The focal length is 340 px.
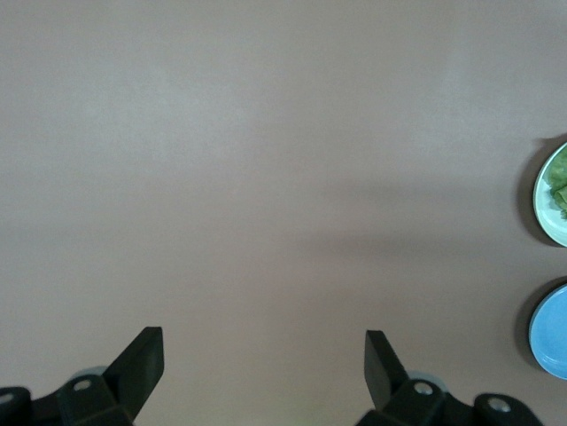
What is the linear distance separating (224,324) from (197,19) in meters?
0.50

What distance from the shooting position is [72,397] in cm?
9.9

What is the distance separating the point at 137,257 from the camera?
59.0cm

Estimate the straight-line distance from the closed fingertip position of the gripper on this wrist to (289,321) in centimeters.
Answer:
46.8

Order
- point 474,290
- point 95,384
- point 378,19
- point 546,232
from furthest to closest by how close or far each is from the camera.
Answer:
point 474,290, point 546,232, point 378,19, point 95,384

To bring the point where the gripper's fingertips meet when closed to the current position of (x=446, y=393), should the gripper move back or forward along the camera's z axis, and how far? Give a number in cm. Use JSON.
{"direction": "back", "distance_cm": 5.9}

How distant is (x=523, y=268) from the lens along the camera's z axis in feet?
1.97

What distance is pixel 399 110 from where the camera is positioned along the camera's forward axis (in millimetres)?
549

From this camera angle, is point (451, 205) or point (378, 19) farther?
point (451, 205)

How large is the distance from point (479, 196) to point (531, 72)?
20.8 cm

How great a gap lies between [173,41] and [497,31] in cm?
50.3

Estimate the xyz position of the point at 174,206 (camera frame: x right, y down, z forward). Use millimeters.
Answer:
(-186, -18, 574)

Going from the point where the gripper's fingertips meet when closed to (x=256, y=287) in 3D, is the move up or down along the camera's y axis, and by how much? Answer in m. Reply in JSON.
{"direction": "down", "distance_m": 0.061}

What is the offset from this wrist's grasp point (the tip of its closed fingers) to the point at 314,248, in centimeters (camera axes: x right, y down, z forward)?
(5.9, -0.7, 42.6)

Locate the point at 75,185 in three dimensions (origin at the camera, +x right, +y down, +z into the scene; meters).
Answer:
(-0.349, -0.053, 0.565)

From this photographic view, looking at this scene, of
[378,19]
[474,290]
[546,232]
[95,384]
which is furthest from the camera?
[474,290]

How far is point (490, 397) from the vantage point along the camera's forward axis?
10.1 centimetres

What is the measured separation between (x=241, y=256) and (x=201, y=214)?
0.321 ft

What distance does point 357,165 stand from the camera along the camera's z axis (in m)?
0.56

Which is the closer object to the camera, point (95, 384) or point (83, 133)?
point (95, 384)

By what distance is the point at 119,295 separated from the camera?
0.60 meters

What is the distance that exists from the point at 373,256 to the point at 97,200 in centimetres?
47.7

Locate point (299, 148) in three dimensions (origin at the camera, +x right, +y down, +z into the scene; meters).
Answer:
(0.022, -0.111, 0.559)

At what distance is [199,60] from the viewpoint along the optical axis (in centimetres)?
53.2

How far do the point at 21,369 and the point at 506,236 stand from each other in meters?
0.90

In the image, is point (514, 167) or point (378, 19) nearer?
point (378, 19)

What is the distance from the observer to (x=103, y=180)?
1.853 ft
